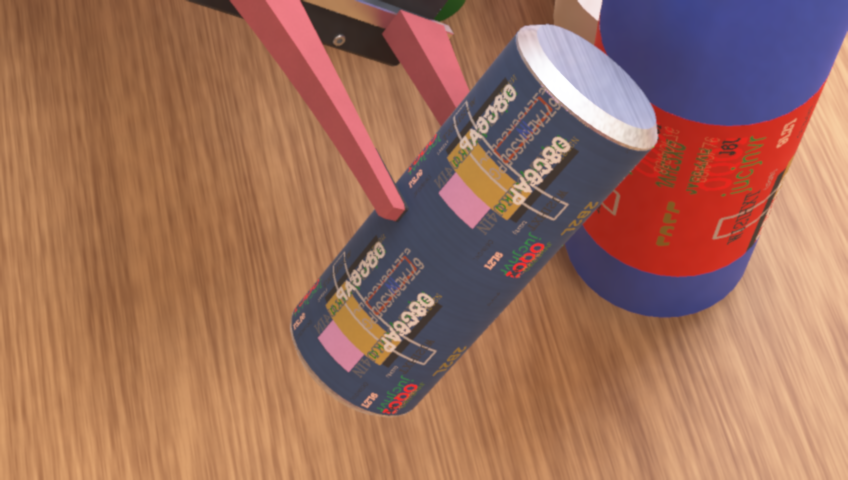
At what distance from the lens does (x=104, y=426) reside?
60.0cm

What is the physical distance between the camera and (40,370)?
2.012 feet

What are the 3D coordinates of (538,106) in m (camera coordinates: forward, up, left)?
(0.391, 0.038, -0.033)

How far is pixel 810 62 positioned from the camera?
0.468m

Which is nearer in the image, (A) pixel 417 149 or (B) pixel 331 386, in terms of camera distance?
(B) pixel 331 386

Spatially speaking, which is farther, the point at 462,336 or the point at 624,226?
the point at 624,226

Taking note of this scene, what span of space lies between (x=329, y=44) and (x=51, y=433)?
0.703 feet

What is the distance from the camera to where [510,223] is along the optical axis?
40.7 cm

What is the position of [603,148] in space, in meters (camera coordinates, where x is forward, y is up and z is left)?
(0.393, 0.026, -0.051)

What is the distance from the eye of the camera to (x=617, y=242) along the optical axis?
1.916 feet

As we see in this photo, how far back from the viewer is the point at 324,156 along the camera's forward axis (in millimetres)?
669

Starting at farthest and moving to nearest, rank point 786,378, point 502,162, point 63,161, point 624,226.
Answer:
point 63,161, point 786,378, point 624,226, point 502,162

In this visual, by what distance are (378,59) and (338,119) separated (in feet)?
0.384

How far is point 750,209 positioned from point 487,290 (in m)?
0.174

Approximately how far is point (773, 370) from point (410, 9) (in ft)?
0.761

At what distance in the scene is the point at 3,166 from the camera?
66.6 cm

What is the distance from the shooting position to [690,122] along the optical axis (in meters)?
0.492

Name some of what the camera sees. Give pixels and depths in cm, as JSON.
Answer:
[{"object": "can", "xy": [473, 220], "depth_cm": 40.8}]
